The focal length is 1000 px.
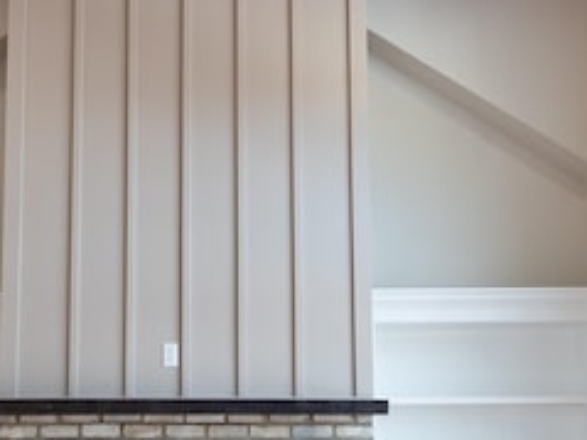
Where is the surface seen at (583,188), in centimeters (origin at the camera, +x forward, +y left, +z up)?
(547, -150, 15)

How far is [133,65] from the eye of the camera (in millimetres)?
4859

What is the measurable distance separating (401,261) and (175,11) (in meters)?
1.73

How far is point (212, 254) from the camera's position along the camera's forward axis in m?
4.68

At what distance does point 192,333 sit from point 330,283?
2.22ft

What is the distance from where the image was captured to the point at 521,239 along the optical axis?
214 inches

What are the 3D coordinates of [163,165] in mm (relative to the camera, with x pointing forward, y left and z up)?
(4763, 621, 253)

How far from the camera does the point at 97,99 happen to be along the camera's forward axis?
4809mm

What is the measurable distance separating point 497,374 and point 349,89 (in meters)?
1.61

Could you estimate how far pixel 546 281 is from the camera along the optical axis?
5.36 m

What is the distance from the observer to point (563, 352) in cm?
518

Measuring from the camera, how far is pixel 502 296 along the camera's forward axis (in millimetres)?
4958

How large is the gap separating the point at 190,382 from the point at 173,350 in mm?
168

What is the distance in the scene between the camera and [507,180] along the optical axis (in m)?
5.51

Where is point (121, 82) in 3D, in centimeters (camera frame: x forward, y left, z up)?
(484, 83, 66)

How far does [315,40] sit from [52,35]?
127 cm

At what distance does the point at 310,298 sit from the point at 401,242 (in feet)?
3.05

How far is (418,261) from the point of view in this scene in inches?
212
